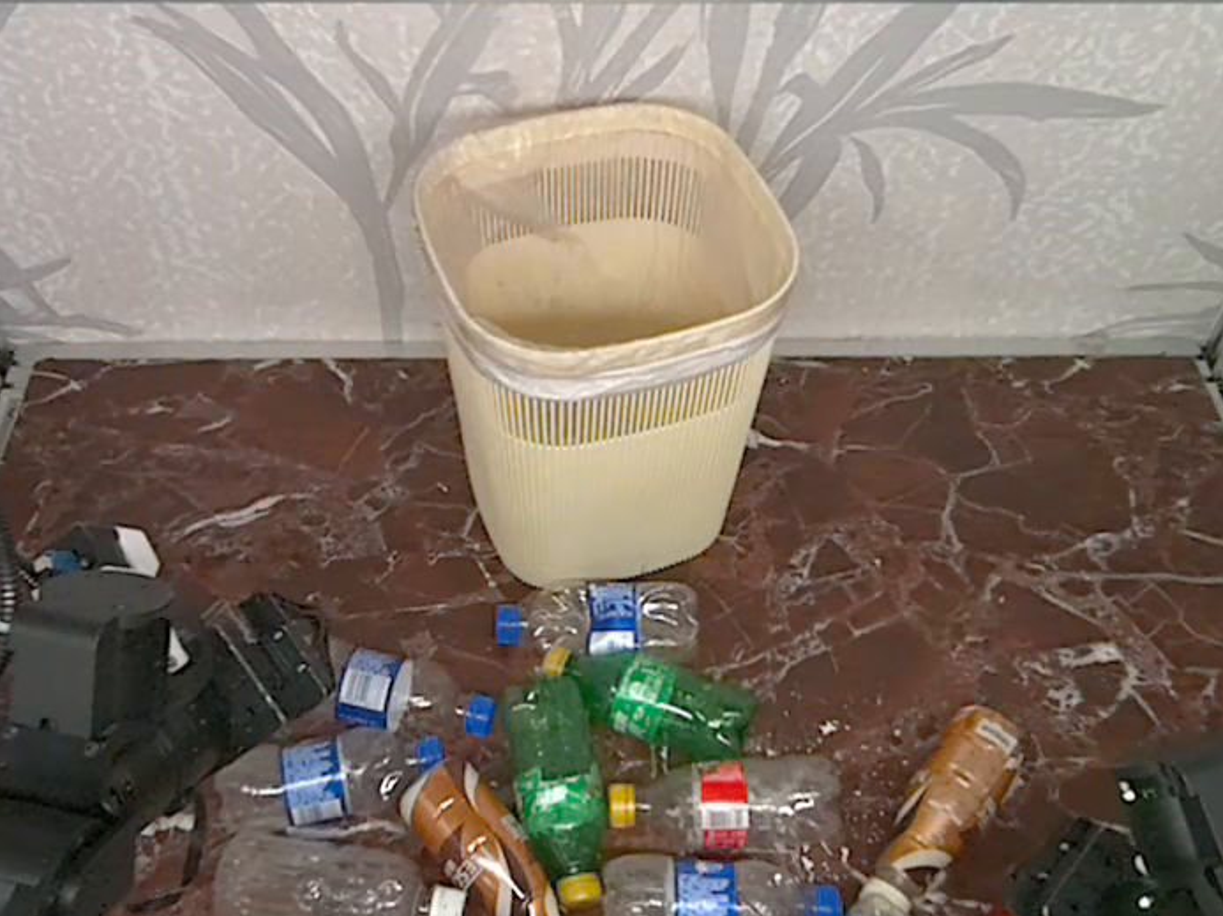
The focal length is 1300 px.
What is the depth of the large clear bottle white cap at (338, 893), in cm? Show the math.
Edge pixels: (210, 893), (465, 893)
Actual size ≈ 16.6 cm
Apparent size = 465 − 210 = 255 px
Distance from the camera = focal length × actual size ÷ apparent size = 1300 × 16.6 ÷ 255 = 84.6 cm
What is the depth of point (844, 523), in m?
1.12
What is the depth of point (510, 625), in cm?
102.5
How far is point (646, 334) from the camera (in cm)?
83.1
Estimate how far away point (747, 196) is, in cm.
94.8
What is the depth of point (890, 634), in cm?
104.6
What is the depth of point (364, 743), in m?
0.91
